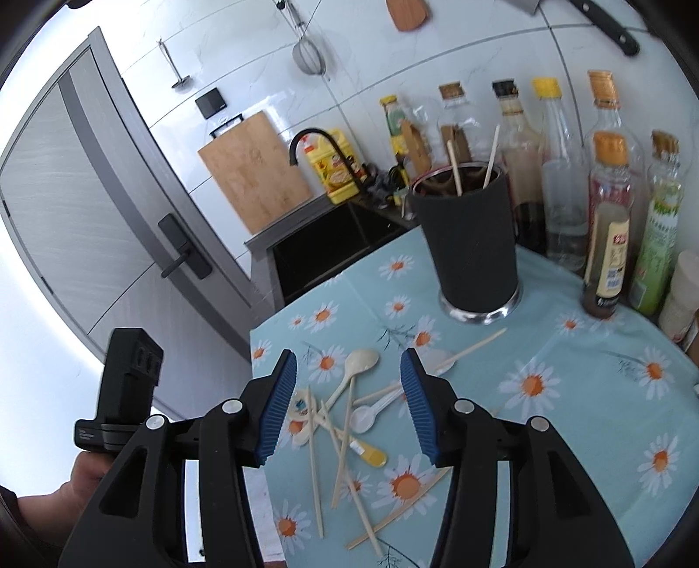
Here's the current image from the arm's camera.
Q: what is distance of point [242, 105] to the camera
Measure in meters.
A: 0.678m
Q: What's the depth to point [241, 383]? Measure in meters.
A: 1.205m
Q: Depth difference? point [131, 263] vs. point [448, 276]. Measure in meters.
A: 0.495m
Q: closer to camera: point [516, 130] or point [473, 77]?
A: point [516, 130]
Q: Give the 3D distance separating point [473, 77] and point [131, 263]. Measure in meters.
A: 1.162m
